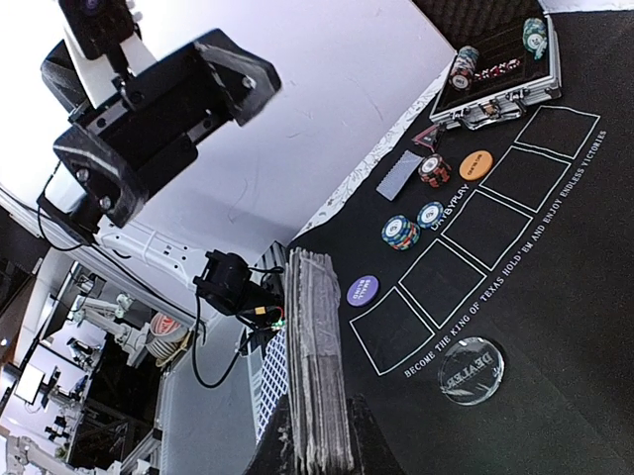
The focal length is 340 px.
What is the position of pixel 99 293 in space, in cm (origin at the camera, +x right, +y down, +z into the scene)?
(-66.6, 17.6, 86.7)

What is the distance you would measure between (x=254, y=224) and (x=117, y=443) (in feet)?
12.08

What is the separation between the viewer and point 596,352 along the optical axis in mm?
179

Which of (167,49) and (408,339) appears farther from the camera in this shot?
(167,49)

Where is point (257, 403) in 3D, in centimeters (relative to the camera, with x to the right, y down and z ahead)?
(-9.4, 25.6, 46.6)

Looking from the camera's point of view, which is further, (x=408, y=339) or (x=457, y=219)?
(x=457, y=219)

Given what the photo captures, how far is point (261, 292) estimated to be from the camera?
0.56 metres

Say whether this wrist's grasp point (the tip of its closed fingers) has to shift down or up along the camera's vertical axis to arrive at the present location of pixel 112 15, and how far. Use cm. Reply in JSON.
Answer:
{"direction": "up", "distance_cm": 17.9}

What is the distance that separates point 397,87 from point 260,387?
655mm

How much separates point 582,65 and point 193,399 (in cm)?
91.4

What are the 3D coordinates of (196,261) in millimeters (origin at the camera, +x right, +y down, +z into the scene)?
(-191, 41, 504)

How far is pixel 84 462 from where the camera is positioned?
2.29 metres

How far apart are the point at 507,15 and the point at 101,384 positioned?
4.23 meters

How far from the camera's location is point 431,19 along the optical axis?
0.50 m

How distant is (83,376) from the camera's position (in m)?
2.89

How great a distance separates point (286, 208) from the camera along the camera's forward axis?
750 mm

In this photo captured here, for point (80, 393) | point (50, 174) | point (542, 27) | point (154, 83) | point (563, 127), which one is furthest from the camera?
point (80, 393)

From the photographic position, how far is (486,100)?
0.39 metres

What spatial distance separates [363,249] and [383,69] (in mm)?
424

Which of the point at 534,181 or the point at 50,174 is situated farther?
the point at 50,174

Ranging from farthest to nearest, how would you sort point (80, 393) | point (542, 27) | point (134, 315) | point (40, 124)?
point (80, 393) > point (134, 315) > point (40, 124) > point (542, 27)

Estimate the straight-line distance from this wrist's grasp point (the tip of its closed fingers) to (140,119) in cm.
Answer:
16.5

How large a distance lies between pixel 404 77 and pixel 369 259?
456mm

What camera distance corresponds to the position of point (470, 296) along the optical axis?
304 mm

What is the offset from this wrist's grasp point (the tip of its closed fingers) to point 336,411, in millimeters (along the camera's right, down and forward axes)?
(3, -10, -20)

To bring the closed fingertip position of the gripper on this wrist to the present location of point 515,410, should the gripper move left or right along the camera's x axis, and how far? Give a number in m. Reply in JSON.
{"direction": "right", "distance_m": 0.151}

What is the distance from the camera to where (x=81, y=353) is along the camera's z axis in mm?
3078
